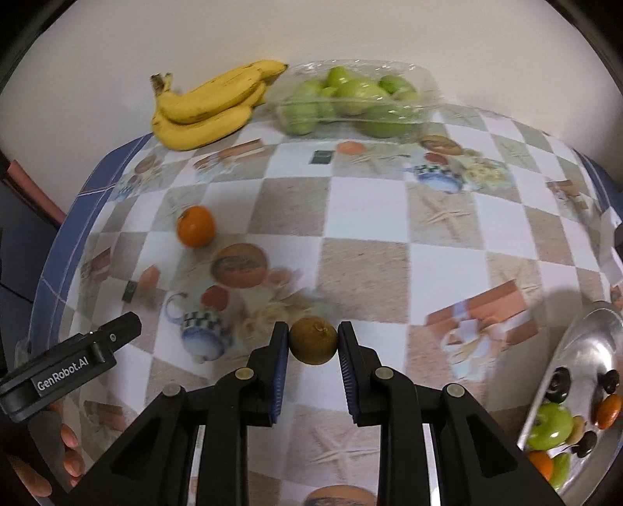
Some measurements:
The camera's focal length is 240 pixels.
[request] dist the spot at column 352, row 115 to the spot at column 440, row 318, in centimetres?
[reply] 21.0 cm
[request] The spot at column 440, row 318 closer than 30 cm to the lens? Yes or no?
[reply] Yes
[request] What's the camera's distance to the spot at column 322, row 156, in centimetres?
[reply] 22.2 cm
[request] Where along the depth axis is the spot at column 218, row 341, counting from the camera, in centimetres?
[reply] 16.4 cm
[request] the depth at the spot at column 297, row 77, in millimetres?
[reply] 240 mm
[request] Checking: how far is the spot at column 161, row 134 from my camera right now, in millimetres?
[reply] 265 mm
